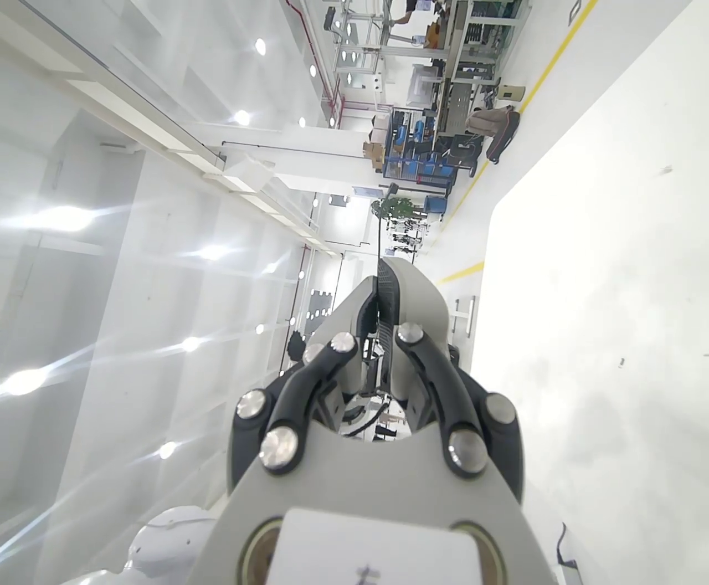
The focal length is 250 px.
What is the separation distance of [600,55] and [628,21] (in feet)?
0.589

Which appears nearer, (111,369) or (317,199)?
(111,369)

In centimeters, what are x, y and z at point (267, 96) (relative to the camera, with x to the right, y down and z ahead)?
(-261.6, -427.5, 594.3)

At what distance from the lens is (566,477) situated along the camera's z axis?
312 millimetres

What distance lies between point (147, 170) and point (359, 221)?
485.3 centimetres

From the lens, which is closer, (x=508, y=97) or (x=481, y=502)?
(x=481, y=502)

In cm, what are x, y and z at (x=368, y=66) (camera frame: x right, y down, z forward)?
(-12.6, -336.9, 401.7)

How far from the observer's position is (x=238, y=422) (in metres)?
0.067

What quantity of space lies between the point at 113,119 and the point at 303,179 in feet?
9.631

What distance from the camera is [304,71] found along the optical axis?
6190 millimetres

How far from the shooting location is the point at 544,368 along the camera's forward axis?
0.391 meters

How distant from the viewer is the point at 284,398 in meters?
0.069

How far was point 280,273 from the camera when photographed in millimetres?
7803

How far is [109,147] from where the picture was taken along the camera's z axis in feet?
12.749

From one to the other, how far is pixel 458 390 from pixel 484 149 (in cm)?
403.9

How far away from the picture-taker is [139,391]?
13.806 ft

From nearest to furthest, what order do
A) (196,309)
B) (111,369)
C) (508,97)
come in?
(508,97) → (111,369) → (196,309)
